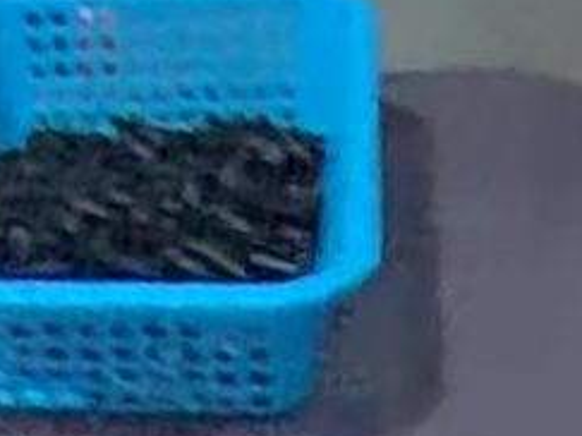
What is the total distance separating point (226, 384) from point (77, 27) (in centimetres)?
28.0

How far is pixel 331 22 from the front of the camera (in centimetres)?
83.9

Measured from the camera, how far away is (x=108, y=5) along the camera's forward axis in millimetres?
899

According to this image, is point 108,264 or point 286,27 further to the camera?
point 286,27

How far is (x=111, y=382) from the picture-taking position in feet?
2.244

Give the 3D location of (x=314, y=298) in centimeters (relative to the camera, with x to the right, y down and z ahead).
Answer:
(0.9, 3.0, 64.2)

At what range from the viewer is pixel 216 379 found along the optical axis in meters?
0.684

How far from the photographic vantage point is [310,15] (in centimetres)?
84.6

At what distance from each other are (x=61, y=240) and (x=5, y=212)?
0.040 m

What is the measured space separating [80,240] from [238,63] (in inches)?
6.32

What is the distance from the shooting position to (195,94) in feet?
2.912

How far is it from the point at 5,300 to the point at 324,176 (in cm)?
20.7

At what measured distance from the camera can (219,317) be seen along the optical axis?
0.645 metres

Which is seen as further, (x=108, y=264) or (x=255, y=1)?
(x=255, y=1)

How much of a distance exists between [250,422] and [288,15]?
23.0cm

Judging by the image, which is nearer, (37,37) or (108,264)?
(108,264)

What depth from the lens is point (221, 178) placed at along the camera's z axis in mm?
815

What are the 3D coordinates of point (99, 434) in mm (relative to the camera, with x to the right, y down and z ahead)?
(-79, 89, 710)

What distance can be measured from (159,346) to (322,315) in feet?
0.209

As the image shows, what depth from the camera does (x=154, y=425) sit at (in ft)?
2.320

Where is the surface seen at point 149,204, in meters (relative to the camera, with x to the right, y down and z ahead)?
(-0.064, -0.006, 0.785)
